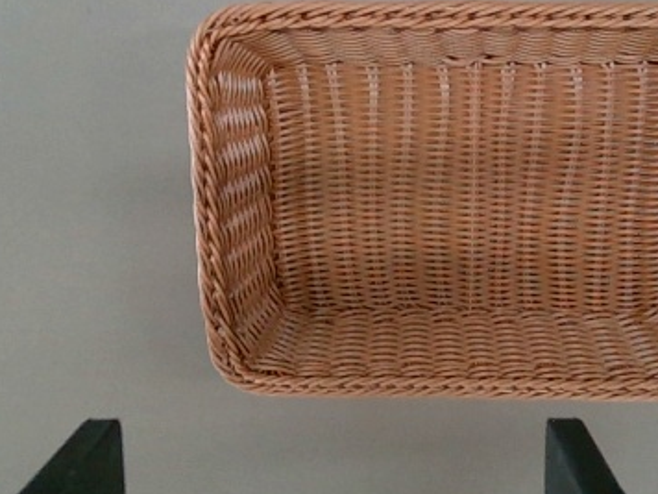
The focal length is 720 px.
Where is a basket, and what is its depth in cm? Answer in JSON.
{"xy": [485, 15], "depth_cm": 40.4}
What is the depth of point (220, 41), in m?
0.413
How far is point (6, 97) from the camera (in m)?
0.485
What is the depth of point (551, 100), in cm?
46.7
